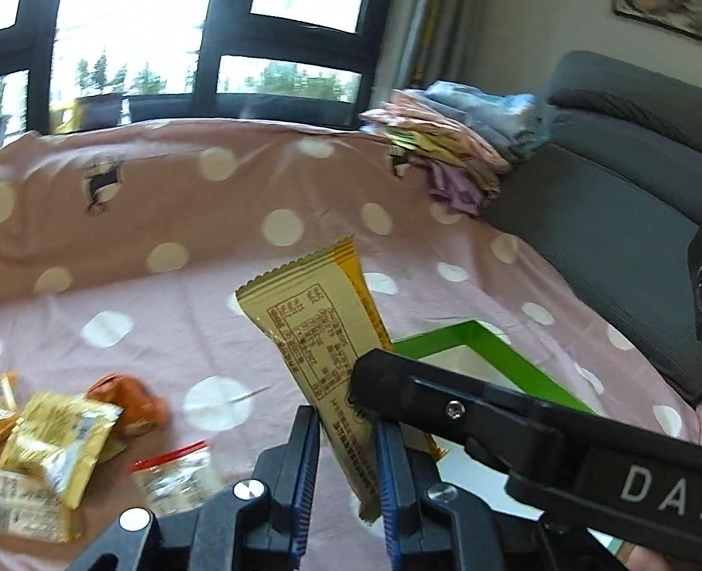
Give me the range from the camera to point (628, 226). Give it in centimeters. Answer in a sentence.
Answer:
The z-distance from the camera to point (628, 226) is 65.8 cm.
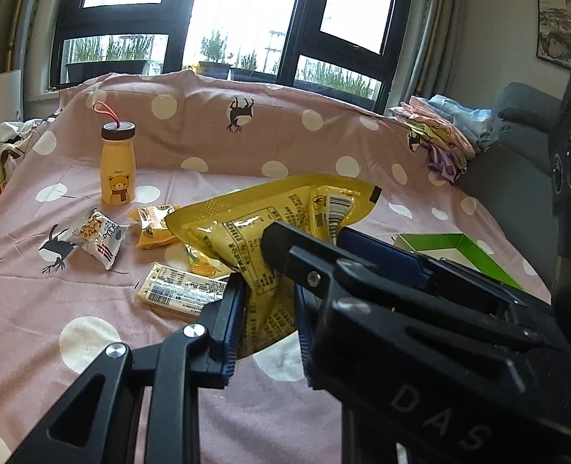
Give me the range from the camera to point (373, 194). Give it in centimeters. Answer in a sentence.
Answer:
The z-distance from the camera to point (373, 194) is 14.1 cm.
